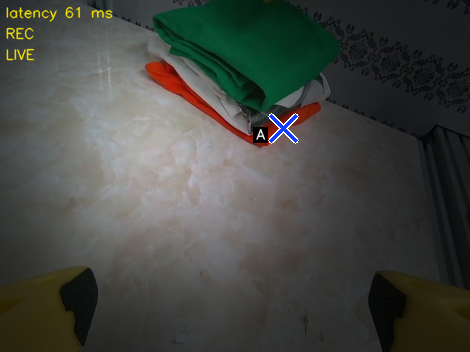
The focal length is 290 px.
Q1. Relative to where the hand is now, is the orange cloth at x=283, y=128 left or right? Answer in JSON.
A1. {"estimate": "right"}

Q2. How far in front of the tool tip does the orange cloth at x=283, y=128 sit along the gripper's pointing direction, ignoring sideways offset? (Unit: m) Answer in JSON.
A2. {"estimate_m": 0.307}

